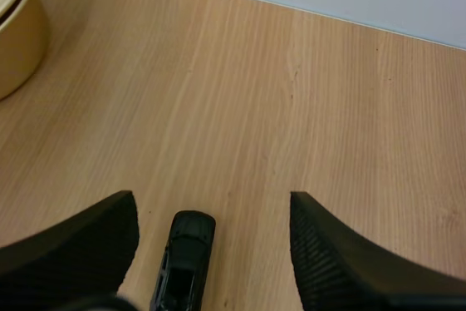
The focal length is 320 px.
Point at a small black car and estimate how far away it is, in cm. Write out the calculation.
Position in the image: (183, 259)
Opposite edges: (162, 260), (208, 268)
Span in pixels = √((208 − 162)² + (268 − 260)²) = 47 px
Physical span ≈ 2.7 cm
Distance = focal length × physical span / span in pixels = 320 × 2.7 / 47 = 18.4 cm
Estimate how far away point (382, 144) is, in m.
0.255
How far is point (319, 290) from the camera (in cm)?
8.5
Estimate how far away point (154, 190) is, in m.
0.218
